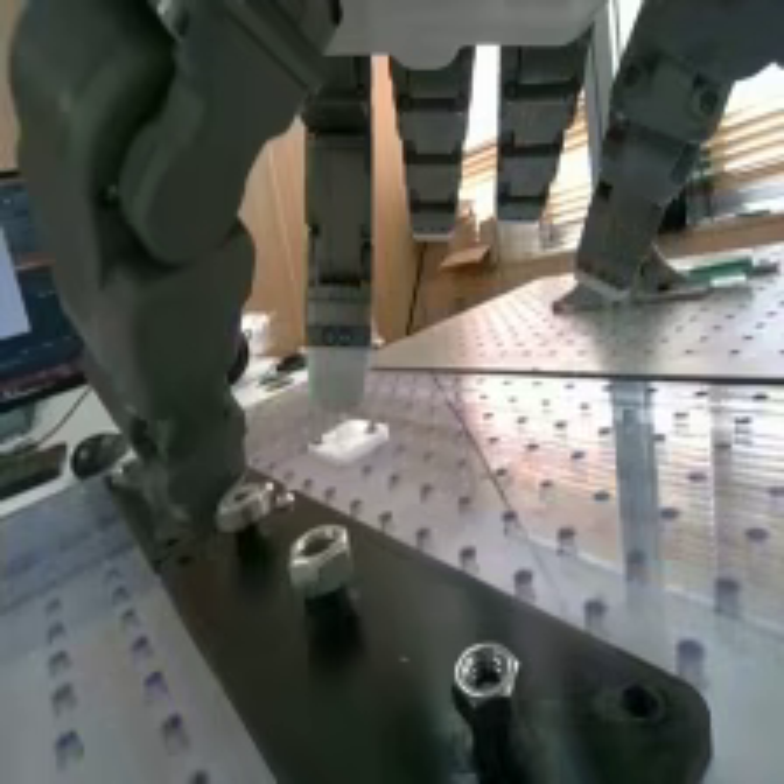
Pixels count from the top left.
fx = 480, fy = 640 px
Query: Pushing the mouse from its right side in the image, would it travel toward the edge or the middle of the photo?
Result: The edge
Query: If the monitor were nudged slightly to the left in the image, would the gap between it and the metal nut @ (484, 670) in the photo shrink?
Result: No
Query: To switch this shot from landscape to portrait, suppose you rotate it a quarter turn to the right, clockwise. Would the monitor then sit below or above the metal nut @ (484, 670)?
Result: Above
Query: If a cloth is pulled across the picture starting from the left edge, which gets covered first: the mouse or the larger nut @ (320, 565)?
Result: The mouse
